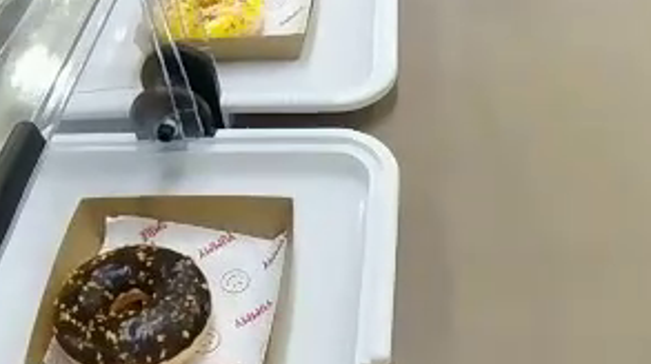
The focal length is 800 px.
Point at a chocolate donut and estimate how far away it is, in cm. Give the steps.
Position in the image: (136, 305)
Endpoints: (56, 311), (209, 311)
Size in the image = 209 - 56 = 153 px
Actual size ~ 8.9 cm
Distance = focal length * actual size / size in the image = 800 * 8.9 / 153 = 46.5 cm
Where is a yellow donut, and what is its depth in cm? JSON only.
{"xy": [216, 5], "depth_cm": 65.2}
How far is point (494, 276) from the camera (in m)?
0.478
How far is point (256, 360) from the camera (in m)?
0.453
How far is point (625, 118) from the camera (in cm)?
55.6
